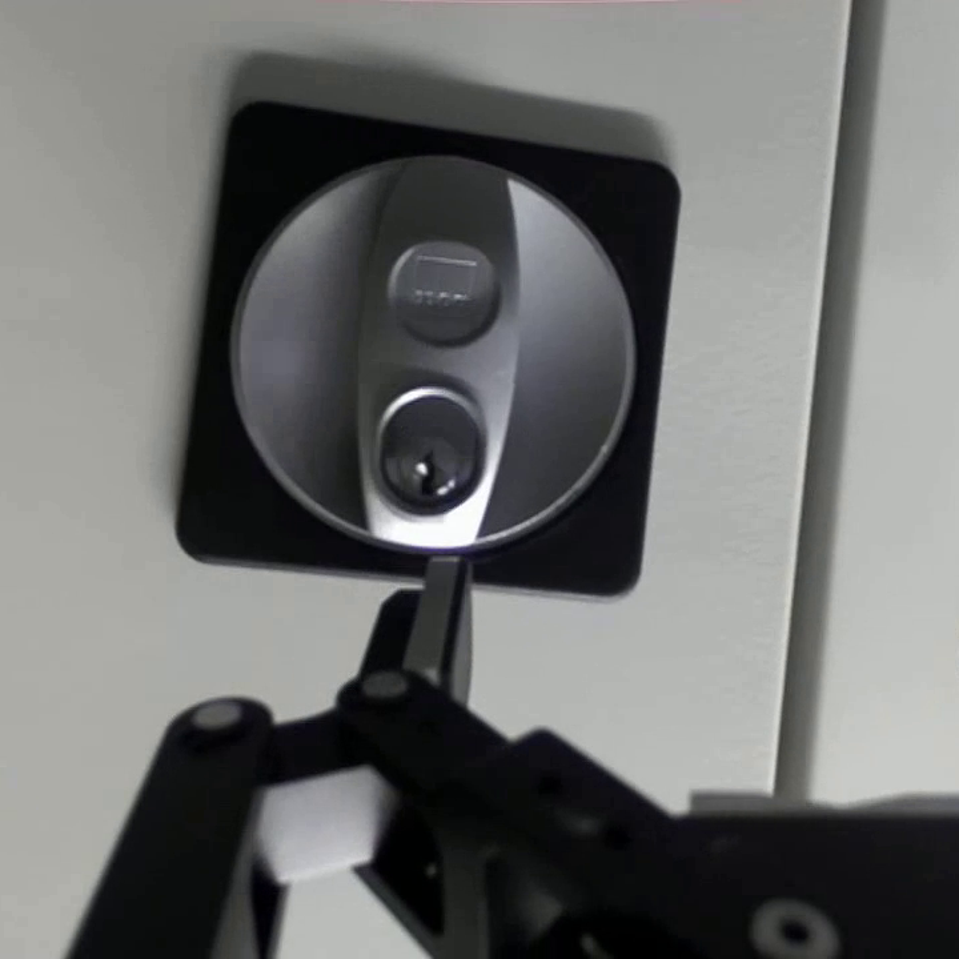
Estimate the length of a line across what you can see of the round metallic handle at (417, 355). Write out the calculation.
Physical size ≈ 7.6 cm
Opposite edges: (231, 367), (634, 343)
Size in pixels = sqrt((634 - 231)^2 + (367 - 343)^2) = 404 px
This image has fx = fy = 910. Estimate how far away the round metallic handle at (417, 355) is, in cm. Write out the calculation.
Distance from the camera = focal length * physical size / size in pixels = 910 * 7.6 / 404 = 17.1 cm
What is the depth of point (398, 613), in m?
0.14
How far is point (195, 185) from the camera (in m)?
0.17
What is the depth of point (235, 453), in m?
0.17
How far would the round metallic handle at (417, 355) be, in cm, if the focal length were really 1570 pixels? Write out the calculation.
Distance from the camera = focal length * physical size / size in pixels = 1570 * 7.6 / 404 = 29.5 cm
